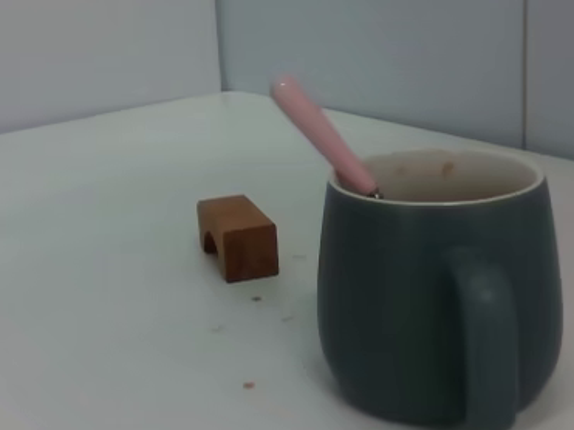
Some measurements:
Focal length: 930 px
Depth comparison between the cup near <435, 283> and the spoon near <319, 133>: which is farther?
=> spoon
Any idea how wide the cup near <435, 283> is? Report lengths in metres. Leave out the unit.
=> 0.085
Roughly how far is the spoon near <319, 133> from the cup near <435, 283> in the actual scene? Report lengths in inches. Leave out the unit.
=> 3.1
